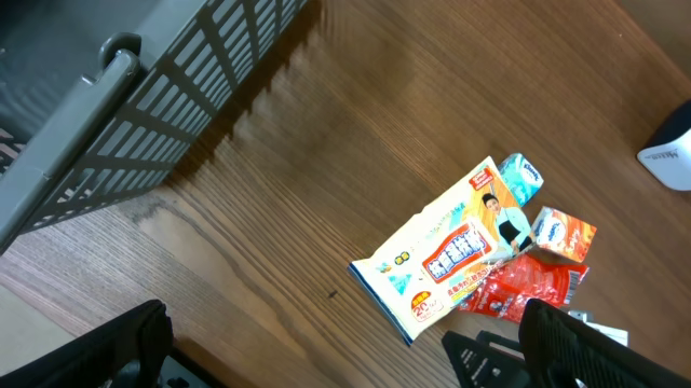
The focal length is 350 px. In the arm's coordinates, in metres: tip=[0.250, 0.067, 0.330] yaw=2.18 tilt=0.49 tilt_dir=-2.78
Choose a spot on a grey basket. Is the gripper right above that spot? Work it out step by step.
Grey basket: pixel (116, 160)
Going straight down, the gripper lands at: (310, 225)
Gap right in the picture: about -0.135 m
Gap up in the picture: about 0.059 m
Picture right, in the arm's axes = (cos(yaw), sin(yaw)) = (cos(2.18), sin(2.18)) = (-0.572, 0.820)
Picture up, in the arm's axes = (-sin(yaw), cos(yaw)) = (-0.820, -0.572)
Move = gap right * picture right + gap up * picture up = -0.135 * (-0.572, 0.820) + 0.059 * (-0.820, -0.572) = (0.029, -0.144) m
New position = tip + move = (0.250, 0.067) + (0.029, -0.144) = (0.279, -0.077) m
Distance to move = sqrt(0.029^2 + (-0.144)^2) = 0.147 m
Lined up (within 0.02 m)? 0.147 >= 0.02, so no
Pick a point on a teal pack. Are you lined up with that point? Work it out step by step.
Teal pack: pixel (522, 177)
Going straight down, the gripper lands at: (310, 225)
Gap right in the picture: about 0.265 m
Gap up in the picture: about 0.062 m
Picture right, in the arm's axes = (cos(yaw), sin(yaw)) = (cos(2.18), sin(2.18)) = (-0.572, 0.820)
Picture up, in the arm's axes = (-sin(yaw), cos(yaw)) = (-0.820, -0.572)
Move = gap right * picture right + gap up * picture up = 0.265 * (-0.572, 0.820) + 0.062 * (-0.820, -0.572) = (-0.202, 0.182) m
New position = tip + move = (0.250, 0.067) + (-0.202, 0.182) = (0.048, 0.249) m
Distance to move = sqrt((-0.202)^2 + 0.182^2) = 0.272 m
Lined up (within 0.02 m)? 0.272 >= 0.02, so no
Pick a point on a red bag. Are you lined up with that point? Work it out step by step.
Red bag: pixel (529, 279)
Going straight down, the gripper lands at: (310, 225)
Gap right in the picture: about 0.274 m
Gap up in the picture: about -0.067 m
Picture right, in the arm's axes = (cos(yaw), sin(yaw)) = (cos(2.18), sin(2.18)) = (-0.572, 0.820)
Picture up, in the arm's axes = (-sin(yaw), cos(yaw)) = (-0.820, -0.572)
Move = gap right * picture right + gap up * picture up = 0.274 * (-0.572, 0.820) + (-0.067) * (-0.820, -0.572) = (-0.102, 0.263) m
New position = tip + move = (0.250, 0.067) + (-0.102, 0.263) = (0.148, 0.330) m
Distance to move = sqrt((-0.102)^2 + 0.263^2) = 0.282 m
Lined up (within 0.02 m)? 0.282 >= 0.02, so no
